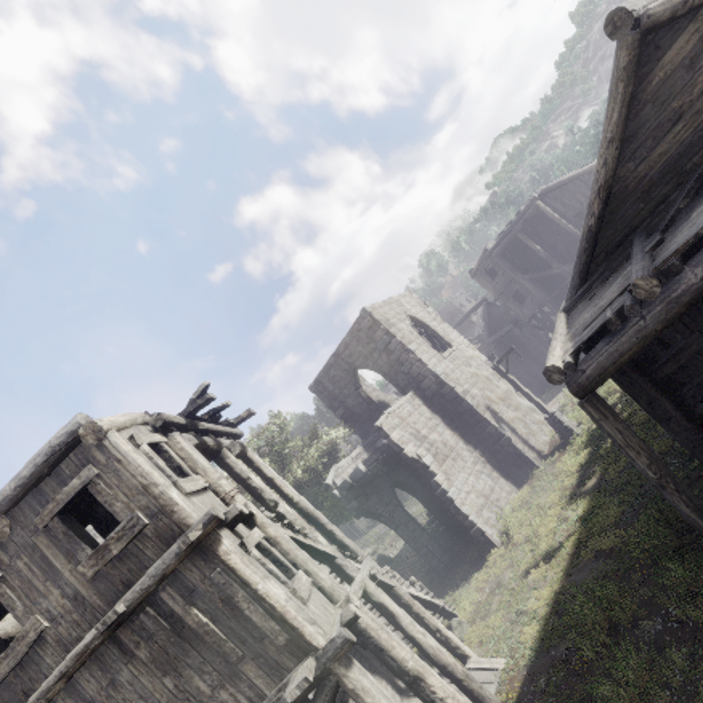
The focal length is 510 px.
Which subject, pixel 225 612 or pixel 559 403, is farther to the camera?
pixel 559 403

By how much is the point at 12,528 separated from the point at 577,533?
14.6 meters

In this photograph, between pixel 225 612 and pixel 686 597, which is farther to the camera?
pixel 686 597

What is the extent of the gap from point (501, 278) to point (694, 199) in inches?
1182

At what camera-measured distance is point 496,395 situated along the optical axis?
26.6 meters

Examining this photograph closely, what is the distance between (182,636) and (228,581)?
3.82ft

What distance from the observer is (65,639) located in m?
8.14

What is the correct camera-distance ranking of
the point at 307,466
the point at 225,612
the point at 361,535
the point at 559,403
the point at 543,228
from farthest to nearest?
the point at 361,535
the point at 543,228
the point at 559,403
the point at 307,466
the point at 225,612

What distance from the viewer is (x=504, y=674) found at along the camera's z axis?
1200cm

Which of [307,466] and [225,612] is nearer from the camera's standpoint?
[225,612]

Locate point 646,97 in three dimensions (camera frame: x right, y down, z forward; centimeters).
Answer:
(509, -432, 922)

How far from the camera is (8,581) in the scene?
8.48m

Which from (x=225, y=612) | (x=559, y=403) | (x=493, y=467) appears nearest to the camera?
(x=225, y=612)

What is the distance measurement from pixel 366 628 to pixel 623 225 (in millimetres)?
9388

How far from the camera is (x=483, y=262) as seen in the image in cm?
3885

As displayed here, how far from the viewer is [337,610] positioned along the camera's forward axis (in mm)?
8984

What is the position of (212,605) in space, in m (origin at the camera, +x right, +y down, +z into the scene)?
(-2.24, 4.15, 7.99)

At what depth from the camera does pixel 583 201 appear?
36104mm

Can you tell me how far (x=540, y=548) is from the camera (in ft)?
55.1

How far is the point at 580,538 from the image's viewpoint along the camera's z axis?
1503cm

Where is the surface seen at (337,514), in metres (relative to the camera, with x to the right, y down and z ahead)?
(-0.63, 7.79, 23.63)

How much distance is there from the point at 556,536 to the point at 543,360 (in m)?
26.9

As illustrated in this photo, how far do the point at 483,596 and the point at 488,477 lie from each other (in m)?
6.24
